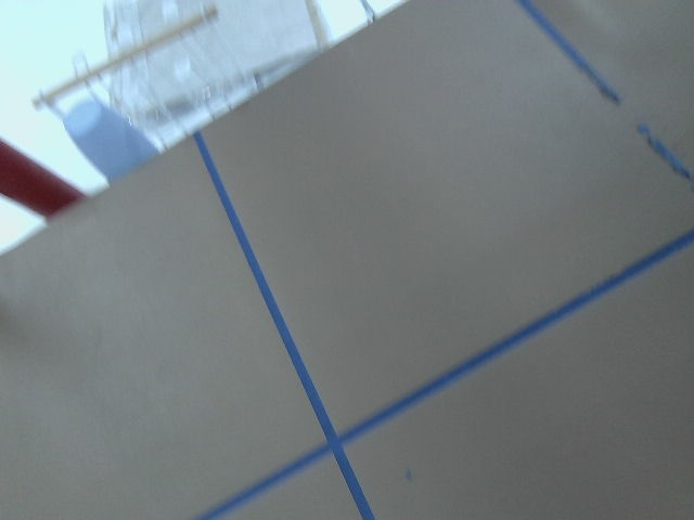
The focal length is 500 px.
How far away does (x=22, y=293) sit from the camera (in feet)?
2.011

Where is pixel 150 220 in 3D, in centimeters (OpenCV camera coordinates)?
(-23.5, -5.1, 60.1)

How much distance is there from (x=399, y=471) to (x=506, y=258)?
220 mm

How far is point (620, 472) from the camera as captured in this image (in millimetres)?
404

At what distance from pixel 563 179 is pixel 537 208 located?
4.0 centimetres

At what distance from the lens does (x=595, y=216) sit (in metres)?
0.475

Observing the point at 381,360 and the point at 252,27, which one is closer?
the point at 381,360

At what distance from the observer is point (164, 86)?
2.557ft

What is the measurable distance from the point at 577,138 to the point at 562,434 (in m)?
0.286

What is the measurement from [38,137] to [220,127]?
16.45 inches

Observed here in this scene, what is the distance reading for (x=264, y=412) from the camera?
19.38 inches

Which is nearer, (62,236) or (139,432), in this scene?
(139,432)

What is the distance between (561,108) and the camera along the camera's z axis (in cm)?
51.8

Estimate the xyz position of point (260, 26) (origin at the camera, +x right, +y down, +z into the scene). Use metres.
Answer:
(-0.134, -0.366, 0.779)

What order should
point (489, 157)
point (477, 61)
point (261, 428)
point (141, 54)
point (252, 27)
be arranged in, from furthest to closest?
point (252, 27), point (141, 54), point (477, 61), point (489, 157), point (261, 428)

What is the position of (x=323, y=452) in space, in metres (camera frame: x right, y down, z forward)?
(-0.022, 0.175, 0.466)

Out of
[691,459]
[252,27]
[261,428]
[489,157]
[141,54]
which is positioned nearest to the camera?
[691,459]

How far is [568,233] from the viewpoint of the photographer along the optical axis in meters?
0.476

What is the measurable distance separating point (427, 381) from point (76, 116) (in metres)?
0.516

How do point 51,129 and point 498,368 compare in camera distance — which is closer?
point 498,368

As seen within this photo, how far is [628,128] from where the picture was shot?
494 millimetres

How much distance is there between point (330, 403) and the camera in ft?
1.572

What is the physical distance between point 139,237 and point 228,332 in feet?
0.565
